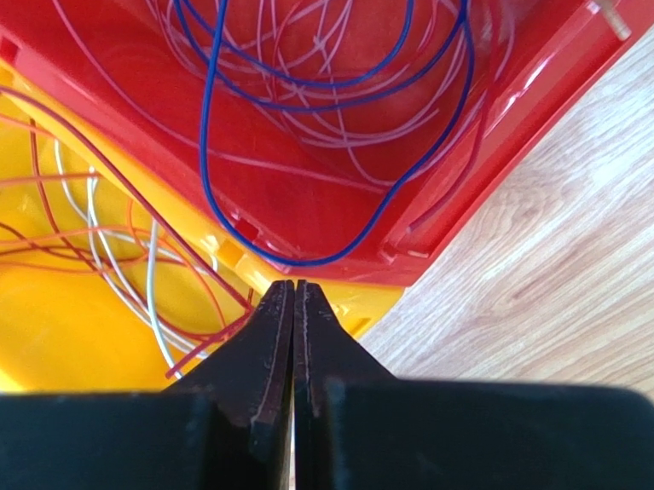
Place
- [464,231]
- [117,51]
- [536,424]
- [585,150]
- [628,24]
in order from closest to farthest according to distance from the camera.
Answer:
[536,424] → [628,24] → [117,51] → [585,150] → [464,231]

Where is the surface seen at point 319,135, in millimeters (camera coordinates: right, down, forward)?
(-3, -42, 212)

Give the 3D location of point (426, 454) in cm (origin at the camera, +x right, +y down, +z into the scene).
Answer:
(0.6, 1.2, 3.2)

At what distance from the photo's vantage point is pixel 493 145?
16.2 centimetres

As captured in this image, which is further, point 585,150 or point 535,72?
point 585,150

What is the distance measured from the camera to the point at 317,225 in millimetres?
179

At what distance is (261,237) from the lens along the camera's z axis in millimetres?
162

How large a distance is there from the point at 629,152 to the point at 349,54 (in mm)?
106

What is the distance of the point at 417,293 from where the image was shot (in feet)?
0.781

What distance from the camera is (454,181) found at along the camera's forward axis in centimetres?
16.9

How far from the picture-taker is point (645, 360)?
0.741ft

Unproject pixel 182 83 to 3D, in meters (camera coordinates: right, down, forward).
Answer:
(-0.051, -0.057, 0.189)

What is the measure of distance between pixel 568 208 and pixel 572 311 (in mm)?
43

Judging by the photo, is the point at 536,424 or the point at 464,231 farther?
the point at 464,231

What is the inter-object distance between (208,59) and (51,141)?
83 millimetres

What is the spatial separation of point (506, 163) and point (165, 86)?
0.112 metres

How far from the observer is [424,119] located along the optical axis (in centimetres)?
20.5

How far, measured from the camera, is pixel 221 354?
0.306ft

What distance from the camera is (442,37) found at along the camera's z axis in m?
0.195

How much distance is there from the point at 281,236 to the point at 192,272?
105mm

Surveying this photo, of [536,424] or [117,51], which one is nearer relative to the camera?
[536,424]

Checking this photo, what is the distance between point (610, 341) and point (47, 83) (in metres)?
0.224

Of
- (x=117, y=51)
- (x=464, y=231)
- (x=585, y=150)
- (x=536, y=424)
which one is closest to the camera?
(x=536, y=424)
